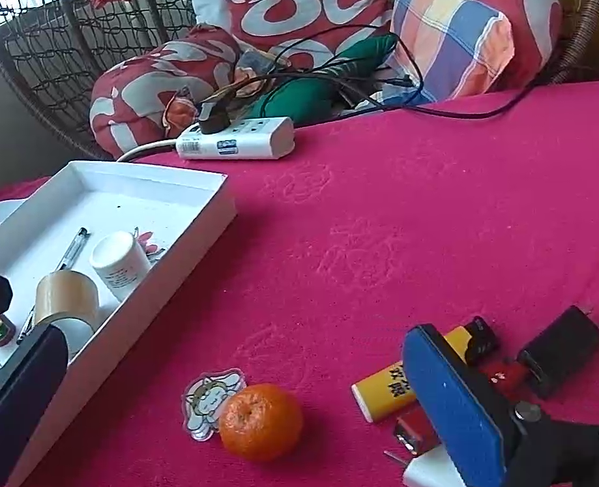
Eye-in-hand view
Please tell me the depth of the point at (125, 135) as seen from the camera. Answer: Approximately 49 cm
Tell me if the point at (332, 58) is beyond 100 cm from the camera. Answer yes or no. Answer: No
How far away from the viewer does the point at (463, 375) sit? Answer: Approximately 9 cm
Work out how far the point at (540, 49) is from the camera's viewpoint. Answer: Approximately 34 cm
